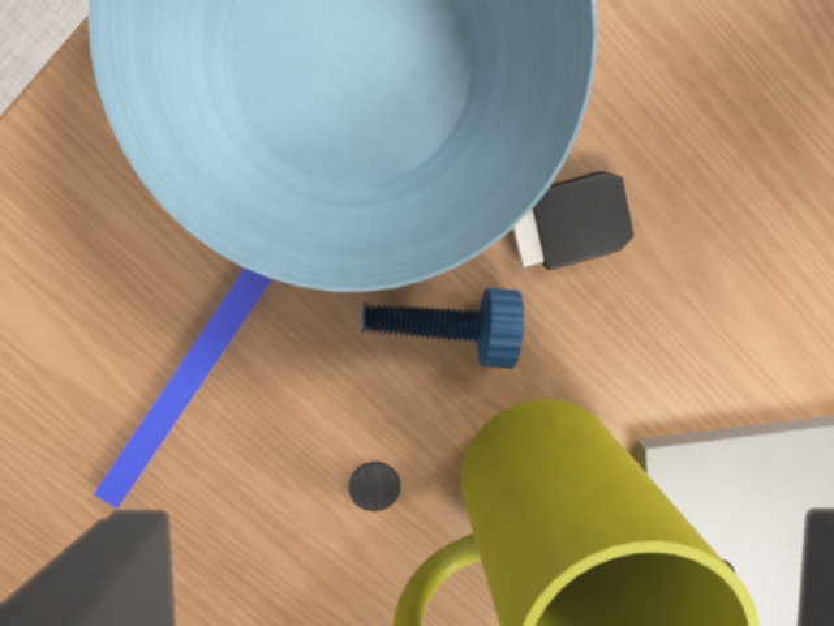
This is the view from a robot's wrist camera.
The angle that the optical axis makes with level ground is 77°.
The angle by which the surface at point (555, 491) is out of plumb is 0°.
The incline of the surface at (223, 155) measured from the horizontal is 55°.
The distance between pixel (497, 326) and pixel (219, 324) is 101mm.
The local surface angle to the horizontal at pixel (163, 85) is 58°.
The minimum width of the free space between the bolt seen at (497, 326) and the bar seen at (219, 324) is 34mm.
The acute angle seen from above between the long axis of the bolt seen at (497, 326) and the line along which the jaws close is 6°.
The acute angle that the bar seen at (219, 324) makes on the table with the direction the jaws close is 55°.
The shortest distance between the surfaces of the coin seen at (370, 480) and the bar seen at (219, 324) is 68mm.
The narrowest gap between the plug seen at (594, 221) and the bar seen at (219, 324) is 88mm.
